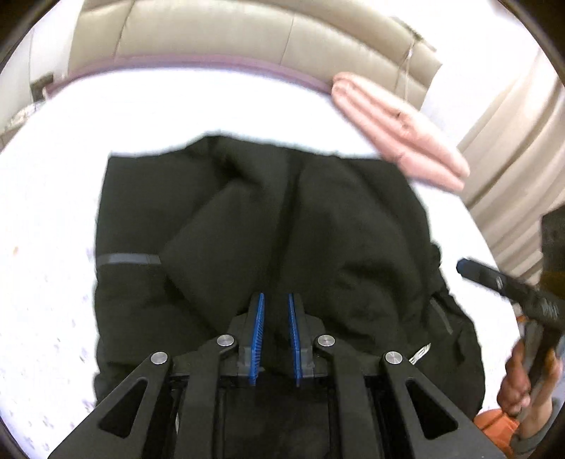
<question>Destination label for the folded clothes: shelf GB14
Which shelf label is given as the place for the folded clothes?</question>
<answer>Shelf GB14</answer>
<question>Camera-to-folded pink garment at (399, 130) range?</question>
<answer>About 0.541 m.</answer>
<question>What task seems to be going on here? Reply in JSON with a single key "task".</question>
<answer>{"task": "handling or folding clothes on a white surface"}</answer>
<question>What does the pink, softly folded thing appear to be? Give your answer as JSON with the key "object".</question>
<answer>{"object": "folded cloth or garment"}</answer>
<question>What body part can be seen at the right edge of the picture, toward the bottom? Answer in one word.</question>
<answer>Hand</answer>
